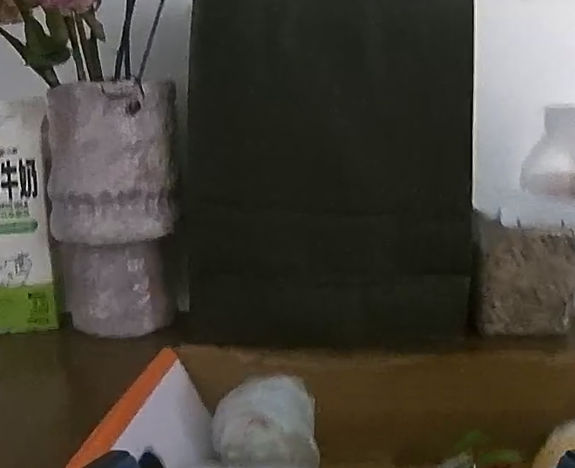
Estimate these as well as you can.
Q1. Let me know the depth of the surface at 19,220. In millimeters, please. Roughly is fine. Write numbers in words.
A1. six hundred eighteen millimetres

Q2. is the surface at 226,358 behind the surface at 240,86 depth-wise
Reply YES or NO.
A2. NO

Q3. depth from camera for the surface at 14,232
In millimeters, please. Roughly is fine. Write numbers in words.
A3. six hundred nineteen millimetres

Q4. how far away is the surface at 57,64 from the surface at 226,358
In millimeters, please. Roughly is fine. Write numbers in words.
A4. three hundred forty-six millimetres

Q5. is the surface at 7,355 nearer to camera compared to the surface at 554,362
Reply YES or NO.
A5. NO

